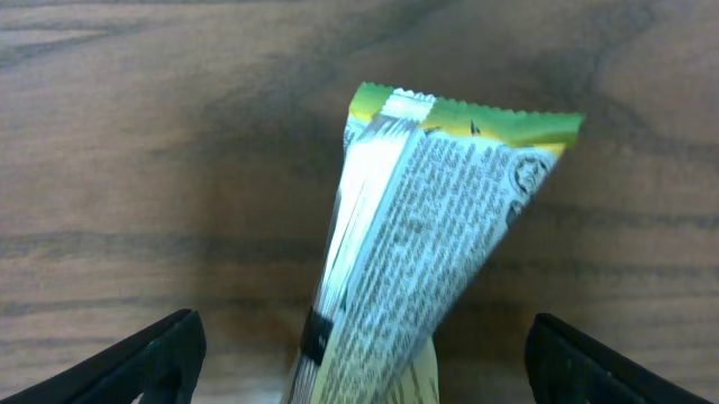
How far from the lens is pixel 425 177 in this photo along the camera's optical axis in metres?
0.079

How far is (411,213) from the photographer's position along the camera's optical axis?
0.078 metres

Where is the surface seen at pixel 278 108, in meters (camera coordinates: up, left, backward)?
(0.029, 0.026, -0.114)

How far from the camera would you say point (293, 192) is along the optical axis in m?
0.111

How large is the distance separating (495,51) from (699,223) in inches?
2.98

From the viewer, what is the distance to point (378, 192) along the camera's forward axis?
0.263ft

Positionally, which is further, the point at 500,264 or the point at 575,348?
the point at 500,264

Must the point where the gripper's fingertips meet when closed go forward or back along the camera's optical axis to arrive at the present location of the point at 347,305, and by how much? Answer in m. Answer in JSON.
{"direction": "back", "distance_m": 0.018}

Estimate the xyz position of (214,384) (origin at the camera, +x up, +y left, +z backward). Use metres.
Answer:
(-0.055, 0.045, -0.110)

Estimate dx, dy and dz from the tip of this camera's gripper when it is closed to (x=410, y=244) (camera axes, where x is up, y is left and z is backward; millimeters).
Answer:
(25, -11, 18)

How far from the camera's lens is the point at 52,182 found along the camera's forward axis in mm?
118

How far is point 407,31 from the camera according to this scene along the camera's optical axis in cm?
11.2

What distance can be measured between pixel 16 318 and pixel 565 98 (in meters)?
0.185

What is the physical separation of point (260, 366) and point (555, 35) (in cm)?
13.3

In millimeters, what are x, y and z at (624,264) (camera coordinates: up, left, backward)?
(-18, -74, -103)

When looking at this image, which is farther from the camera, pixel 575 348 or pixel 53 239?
pixel 53 239

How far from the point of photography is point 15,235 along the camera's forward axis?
118 millimetres

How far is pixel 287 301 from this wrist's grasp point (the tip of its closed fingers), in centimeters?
2.6

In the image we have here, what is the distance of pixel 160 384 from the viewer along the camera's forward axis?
0.266ft

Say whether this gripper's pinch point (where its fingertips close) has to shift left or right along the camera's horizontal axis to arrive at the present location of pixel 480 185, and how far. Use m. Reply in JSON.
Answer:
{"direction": "right", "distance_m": 0.026}

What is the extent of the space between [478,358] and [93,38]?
15.9cm

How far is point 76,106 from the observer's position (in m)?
0.119

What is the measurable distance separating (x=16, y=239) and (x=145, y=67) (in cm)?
7.0

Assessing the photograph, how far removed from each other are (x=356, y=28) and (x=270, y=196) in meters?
0.059

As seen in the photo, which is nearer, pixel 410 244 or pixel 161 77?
pixel 410 244
